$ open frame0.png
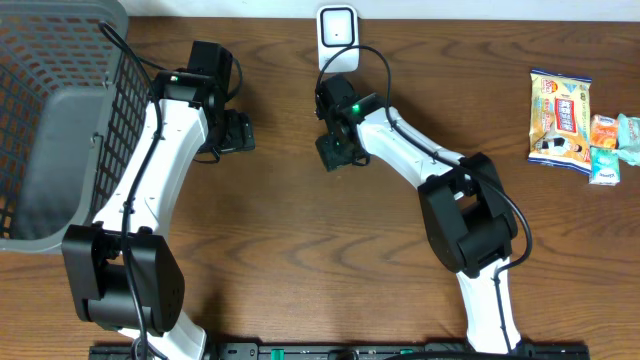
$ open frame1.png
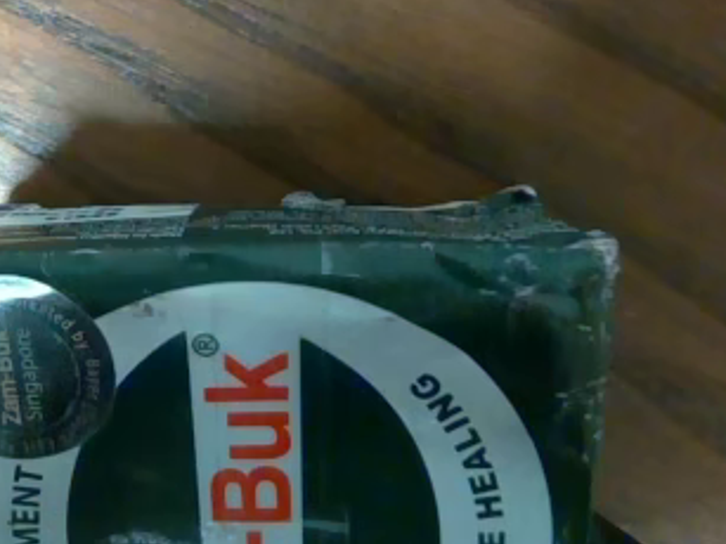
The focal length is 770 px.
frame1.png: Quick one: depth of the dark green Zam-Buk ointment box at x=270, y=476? roughly 69 mm
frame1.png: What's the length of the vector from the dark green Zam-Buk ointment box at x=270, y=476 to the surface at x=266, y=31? roughly 47 mm
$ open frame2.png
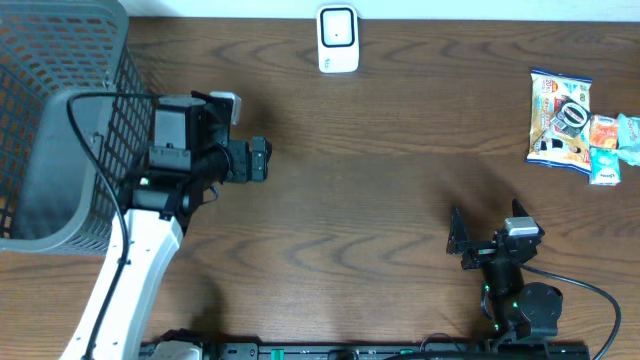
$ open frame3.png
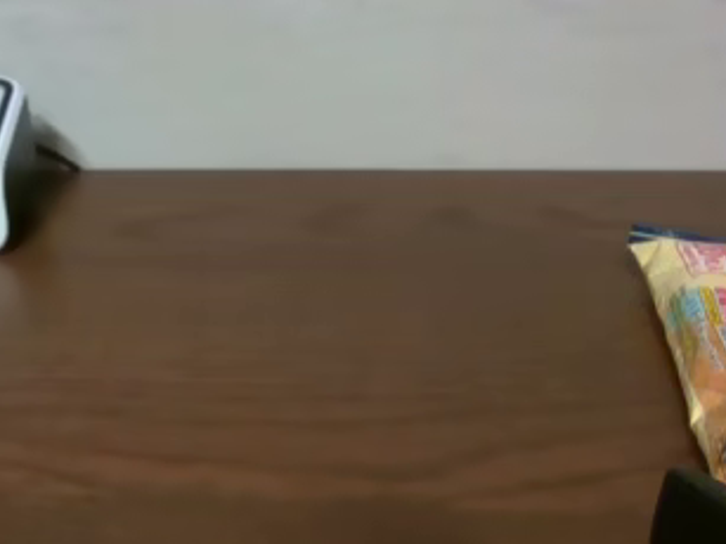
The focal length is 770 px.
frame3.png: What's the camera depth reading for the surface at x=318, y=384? roughly 386 mm
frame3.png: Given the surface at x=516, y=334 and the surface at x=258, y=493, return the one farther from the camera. the surface at x=516, y=334
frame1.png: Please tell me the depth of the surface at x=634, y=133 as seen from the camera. roughly 90 mm
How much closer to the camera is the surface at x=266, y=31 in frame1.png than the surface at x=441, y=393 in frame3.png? 301 mm
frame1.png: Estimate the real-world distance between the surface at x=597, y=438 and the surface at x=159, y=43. roughly 60 mm
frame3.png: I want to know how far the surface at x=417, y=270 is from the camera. roughly 486 mm
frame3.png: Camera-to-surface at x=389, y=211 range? roughly 557 mm
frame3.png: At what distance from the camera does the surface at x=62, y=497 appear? roughly 308 mm
